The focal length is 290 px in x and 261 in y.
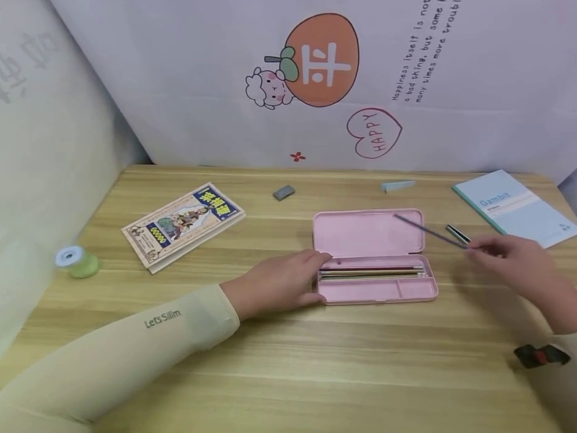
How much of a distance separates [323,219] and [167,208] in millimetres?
341

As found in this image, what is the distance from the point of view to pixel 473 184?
0.633 metres

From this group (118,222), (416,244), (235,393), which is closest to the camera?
(235,393)

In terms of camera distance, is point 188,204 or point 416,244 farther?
point 188,204

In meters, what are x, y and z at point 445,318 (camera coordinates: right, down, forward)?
(0.253, 0.182, 0.458)

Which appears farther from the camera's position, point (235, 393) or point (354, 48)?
point (354, 48)

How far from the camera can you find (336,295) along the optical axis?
483 mm

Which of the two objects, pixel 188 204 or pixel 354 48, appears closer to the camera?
pixel 354 48

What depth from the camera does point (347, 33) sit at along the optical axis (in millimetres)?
436

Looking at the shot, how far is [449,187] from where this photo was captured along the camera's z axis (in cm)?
63.5

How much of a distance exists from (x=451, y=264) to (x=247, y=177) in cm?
47.3

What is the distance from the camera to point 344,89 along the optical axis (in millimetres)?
514

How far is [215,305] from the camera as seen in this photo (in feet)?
1.205

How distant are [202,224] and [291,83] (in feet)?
1.103

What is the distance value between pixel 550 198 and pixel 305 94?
0.576m

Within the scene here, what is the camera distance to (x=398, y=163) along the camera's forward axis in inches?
26.01

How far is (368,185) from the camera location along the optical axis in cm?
64.8

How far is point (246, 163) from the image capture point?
70.4 centimetres

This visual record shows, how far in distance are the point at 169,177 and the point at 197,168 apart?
7.0 centimetres

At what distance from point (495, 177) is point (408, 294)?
39.2cm

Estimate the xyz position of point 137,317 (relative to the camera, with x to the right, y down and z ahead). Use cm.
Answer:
(-17.6, 13.2, 35.2)

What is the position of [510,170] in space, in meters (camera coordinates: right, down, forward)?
(0.506, -0.117, 0.640)

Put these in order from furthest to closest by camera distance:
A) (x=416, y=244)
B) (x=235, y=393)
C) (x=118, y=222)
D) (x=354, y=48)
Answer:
(x=118, y=222)
(x=416, y=244)
(x=354, y=48)
(x=235, y=393)
